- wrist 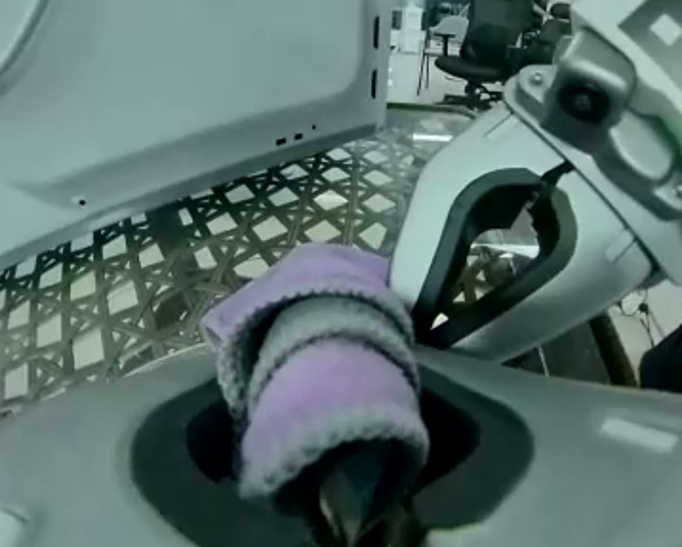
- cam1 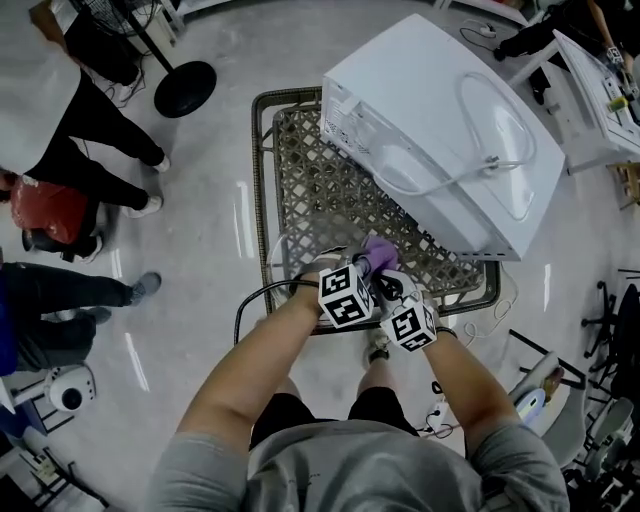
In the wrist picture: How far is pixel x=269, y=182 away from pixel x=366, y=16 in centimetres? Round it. 17 centimetres.
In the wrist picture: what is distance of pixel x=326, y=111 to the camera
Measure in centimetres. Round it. 21 centimetres.
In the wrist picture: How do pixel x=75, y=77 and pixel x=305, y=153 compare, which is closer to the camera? Pixel x=75, y=77.
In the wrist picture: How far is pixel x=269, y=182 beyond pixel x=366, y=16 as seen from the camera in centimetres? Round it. 10 centimetres.
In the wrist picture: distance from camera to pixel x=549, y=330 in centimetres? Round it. 9 centimetres.
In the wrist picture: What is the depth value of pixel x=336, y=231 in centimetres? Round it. 22 centimetres.
